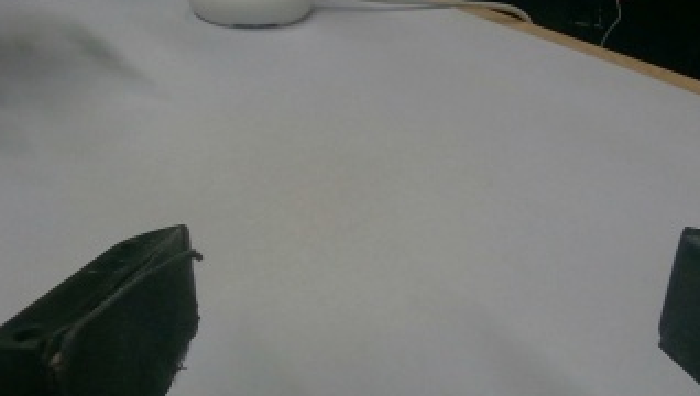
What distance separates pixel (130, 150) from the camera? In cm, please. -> 27.4 cm.
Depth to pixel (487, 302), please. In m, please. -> 0.193 m.
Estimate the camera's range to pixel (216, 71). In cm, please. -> 36.5 cm.
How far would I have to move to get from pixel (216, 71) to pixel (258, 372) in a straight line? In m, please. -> 0.261 m.
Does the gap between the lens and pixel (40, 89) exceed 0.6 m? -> No.
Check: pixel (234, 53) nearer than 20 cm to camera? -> No.
